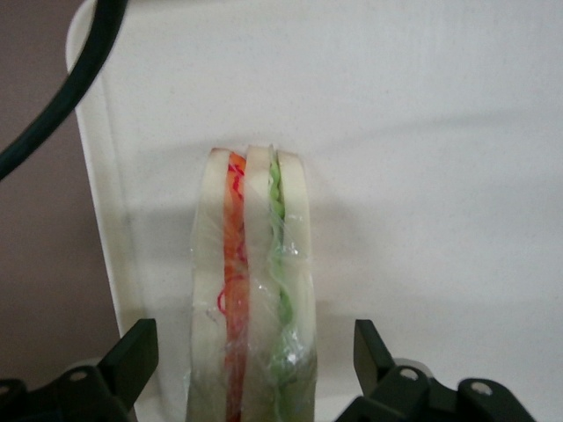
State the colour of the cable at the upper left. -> Black or very dark green
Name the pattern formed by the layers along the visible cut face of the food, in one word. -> Stripes
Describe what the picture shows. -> A sandwich in clear plastic wrap lies in a white tray between two black gripper fingers, with a dark cable crossing the upper left corner.
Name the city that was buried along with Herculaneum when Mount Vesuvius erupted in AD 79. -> The city was Pompeii.
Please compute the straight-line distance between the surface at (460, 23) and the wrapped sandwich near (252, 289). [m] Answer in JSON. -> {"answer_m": 0.155}
